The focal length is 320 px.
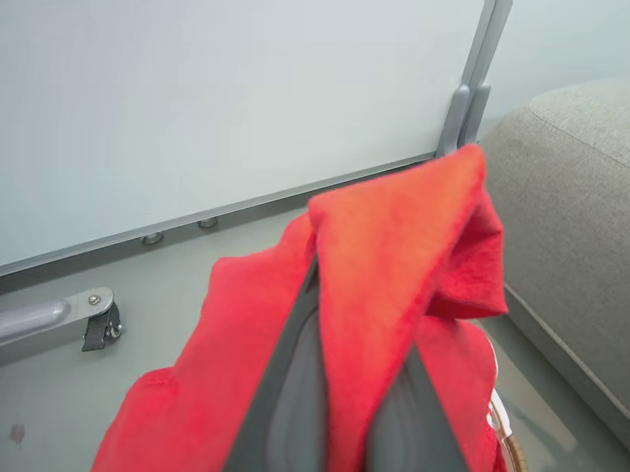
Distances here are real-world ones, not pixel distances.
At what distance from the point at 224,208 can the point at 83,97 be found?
0.889ft

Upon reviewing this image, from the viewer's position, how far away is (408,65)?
0.56 meters

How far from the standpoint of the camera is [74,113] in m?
0.41

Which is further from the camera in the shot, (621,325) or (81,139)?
(81,139)

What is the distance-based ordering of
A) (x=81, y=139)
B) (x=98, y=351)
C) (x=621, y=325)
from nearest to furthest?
(x=621, y=325), (x=81, y=139), (x=98, y=351)

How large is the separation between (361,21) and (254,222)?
1.367ft

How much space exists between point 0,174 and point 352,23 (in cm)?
52.6

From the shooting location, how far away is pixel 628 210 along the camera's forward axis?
0.29 m

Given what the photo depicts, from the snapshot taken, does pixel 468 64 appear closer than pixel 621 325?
No

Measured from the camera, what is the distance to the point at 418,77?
0.59 m

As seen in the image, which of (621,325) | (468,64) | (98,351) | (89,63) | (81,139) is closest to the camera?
(621,325)

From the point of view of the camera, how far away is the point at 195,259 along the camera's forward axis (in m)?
0.62

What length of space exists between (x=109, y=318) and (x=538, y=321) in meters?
0.60

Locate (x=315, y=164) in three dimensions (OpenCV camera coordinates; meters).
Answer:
(0.005, -0.144, 0.633)

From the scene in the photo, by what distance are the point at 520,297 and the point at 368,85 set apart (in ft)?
1.39

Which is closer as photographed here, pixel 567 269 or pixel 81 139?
pixel 567 269

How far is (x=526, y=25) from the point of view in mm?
606

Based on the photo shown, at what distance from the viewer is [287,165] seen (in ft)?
1.99

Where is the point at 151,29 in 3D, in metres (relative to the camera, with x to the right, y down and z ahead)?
(-0.194, -0.247, 0.379)

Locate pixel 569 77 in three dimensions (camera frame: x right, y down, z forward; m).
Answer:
(0.681, -0.425, 0.780)

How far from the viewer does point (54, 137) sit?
417mm

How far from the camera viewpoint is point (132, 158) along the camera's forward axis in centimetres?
47.8

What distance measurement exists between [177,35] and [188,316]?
408mm
